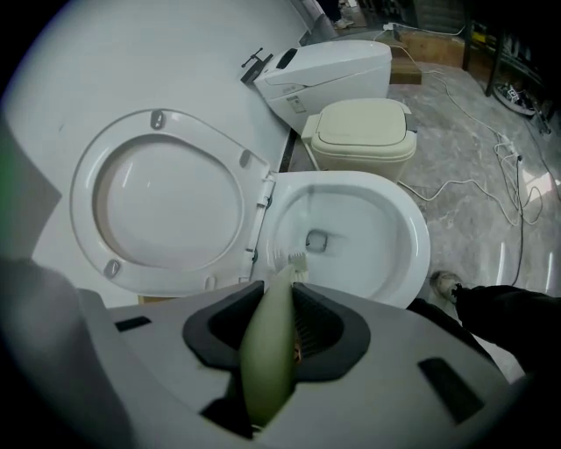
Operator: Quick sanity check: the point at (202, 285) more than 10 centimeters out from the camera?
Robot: yes
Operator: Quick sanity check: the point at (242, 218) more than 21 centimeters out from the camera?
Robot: yes
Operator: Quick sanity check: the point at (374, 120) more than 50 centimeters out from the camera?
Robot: no
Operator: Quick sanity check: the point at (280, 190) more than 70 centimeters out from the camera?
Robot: no
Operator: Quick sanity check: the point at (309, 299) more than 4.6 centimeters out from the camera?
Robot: yes
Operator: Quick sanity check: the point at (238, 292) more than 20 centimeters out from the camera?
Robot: no
